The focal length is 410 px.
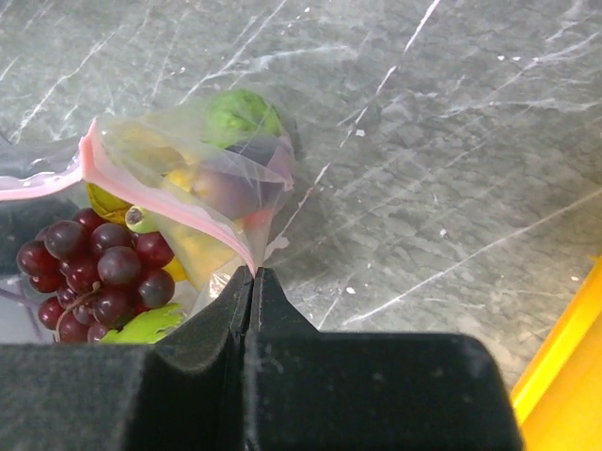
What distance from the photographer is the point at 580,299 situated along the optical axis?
10.57 inches

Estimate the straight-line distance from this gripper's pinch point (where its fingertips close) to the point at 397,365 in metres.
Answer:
0.118

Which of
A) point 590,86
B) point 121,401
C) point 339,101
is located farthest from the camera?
point 339,101

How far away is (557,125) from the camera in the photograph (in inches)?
12.61

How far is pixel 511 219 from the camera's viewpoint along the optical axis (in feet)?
1.093

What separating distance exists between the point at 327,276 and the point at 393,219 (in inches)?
3.16

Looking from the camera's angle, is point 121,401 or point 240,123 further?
point 240,123

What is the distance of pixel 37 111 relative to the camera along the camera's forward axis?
502 mm

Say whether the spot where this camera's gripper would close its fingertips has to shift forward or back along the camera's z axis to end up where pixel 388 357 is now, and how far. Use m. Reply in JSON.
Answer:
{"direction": "back", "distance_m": 0.115}

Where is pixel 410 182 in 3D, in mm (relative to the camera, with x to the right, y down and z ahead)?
(93, -37, 357)

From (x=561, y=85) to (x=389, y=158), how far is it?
5.31 inches

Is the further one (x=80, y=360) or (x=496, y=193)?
(x=496, y=193)

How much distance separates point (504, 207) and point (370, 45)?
17.8 cm

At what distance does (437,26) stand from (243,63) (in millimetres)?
181

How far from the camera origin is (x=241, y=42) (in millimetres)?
403

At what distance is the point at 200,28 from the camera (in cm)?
41.7

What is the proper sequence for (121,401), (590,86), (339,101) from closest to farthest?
(121,401)
(590,86)
(339,101)

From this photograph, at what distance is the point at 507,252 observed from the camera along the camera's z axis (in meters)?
0.335

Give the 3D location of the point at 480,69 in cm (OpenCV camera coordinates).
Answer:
(14.3, -12.6, 33.5)

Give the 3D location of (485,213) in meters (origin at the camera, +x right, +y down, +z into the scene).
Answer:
(0.149, -0.010, 0.339)

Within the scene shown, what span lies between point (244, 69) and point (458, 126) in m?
0.209

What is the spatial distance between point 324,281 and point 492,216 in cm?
15.2

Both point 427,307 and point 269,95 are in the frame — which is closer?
point 427,307

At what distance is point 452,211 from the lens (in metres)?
0.347

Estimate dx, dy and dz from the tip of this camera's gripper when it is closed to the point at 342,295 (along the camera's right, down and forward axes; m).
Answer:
(0.054, 0.047, 0.232)

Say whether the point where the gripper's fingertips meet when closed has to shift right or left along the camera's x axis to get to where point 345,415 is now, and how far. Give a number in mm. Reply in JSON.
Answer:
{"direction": "right", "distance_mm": 19}

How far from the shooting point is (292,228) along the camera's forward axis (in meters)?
0.394
